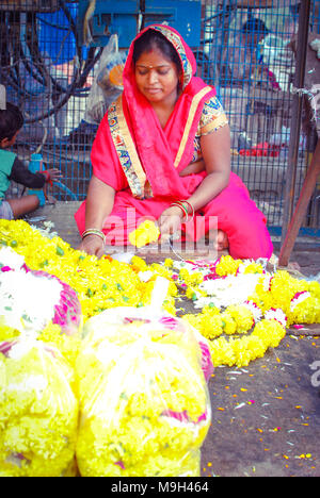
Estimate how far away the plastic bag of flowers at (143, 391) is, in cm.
102.1
